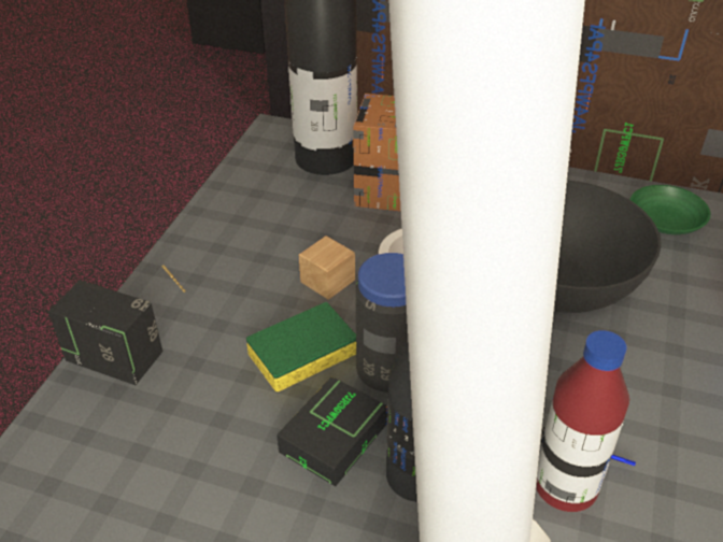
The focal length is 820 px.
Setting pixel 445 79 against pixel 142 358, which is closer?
pixel 445 79

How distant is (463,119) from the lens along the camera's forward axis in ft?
0.94

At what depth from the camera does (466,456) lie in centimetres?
40.8

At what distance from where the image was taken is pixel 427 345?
373 millimetres

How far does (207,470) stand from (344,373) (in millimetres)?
175

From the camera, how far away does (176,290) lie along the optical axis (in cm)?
94.6

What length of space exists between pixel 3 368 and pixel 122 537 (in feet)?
4.92

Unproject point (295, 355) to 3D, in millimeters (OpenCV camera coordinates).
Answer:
(-68, 87, 835)

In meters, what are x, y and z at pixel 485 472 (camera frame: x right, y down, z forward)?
(0.063, 0.102, 0.415)

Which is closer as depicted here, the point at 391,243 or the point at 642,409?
the point at 642,409

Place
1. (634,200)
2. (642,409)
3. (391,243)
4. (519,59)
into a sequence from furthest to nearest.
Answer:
1. (634,200)
2. (391,243)
3. (642,409)
4. (519,59)

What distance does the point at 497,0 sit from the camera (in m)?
0.26

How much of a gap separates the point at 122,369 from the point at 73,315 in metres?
0.07

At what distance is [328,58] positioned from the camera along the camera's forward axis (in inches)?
39.52

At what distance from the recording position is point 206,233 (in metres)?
1.02

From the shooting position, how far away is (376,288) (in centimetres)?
74.8

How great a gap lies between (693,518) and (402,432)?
27.5 centimetres
